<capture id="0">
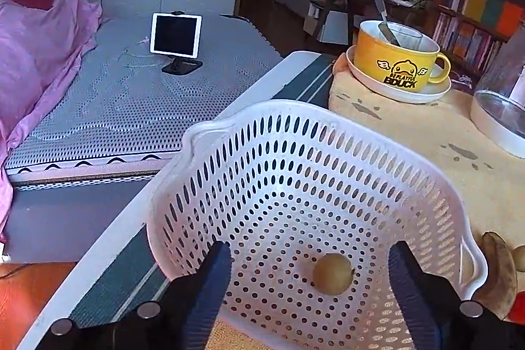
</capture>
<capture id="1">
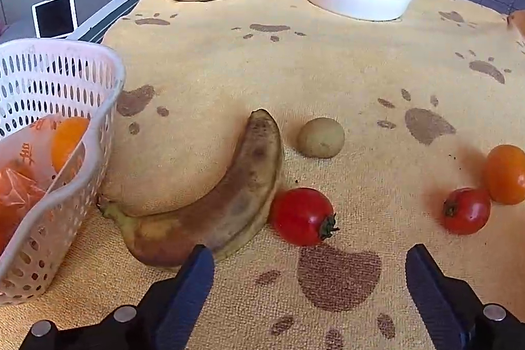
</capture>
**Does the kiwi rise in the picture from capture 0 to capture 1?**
yes

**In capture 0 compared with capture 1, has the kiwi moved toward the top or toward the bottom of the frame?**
toward the bottom

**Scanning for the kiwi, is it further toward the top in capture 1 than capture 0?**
yes

